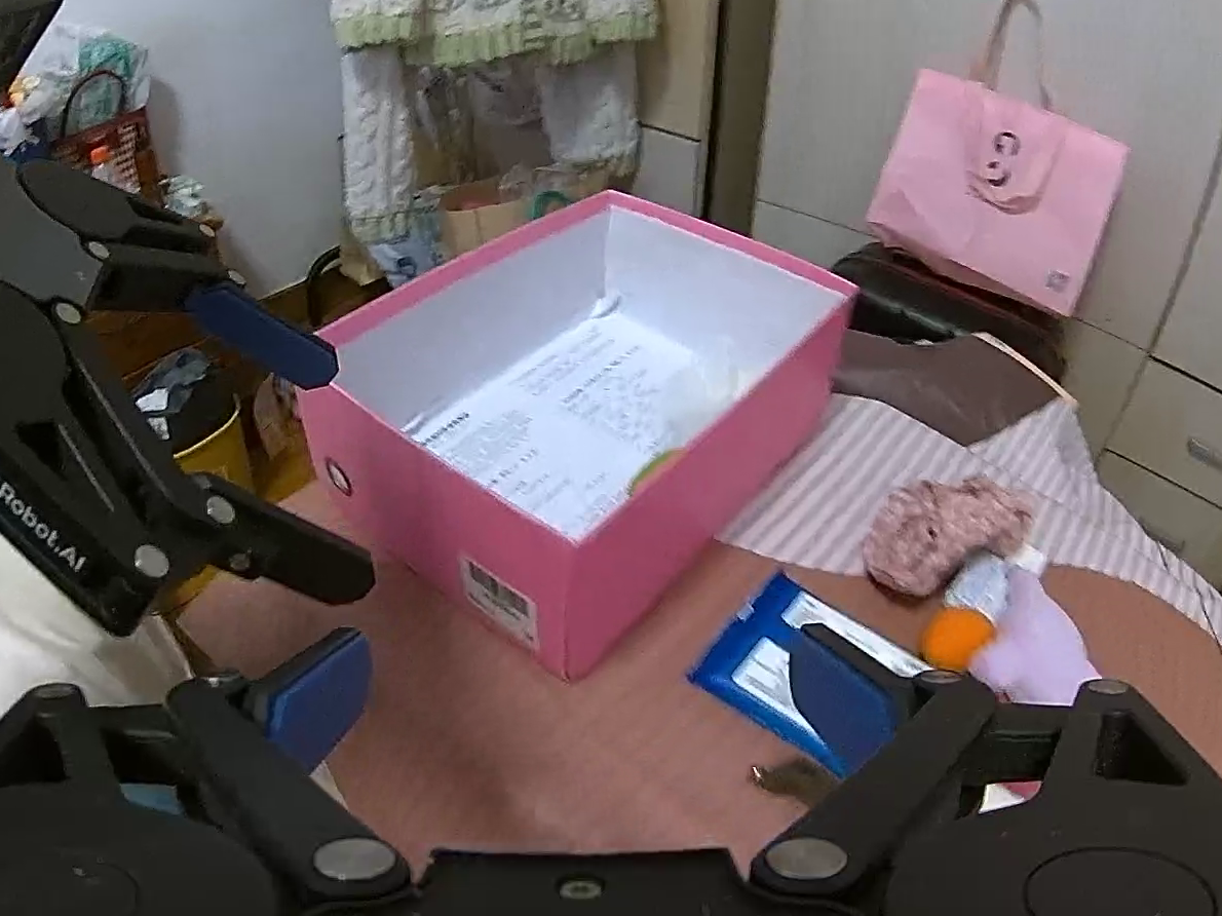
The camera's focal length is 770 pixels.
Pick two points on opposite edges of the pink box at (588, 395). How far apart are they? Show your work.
Real span ≈ 22.9 cm
Edge pixels: (448, 263), (725, 523)
Span in the image = √((725 - 448)² + (523 - 263)²) = 380 px
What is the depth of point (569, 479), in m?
0.475
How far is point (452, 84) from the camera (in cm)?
157.7
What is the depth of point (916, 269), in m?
0.994
